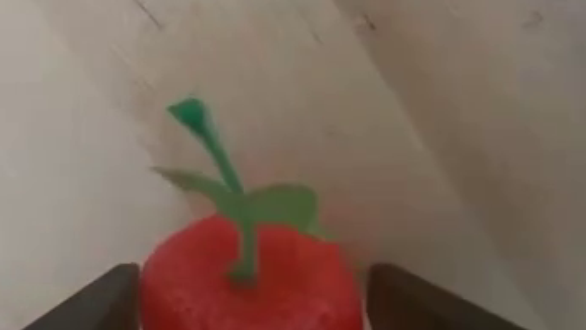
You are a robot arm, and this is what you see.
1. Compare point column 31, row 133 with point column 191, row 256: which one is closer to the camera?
point column 191, row 256
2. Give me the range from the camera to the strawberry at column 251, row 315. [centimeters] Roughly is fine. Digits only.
9
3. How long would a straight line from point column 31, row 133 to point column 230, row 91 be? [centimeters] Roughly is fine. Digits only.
5
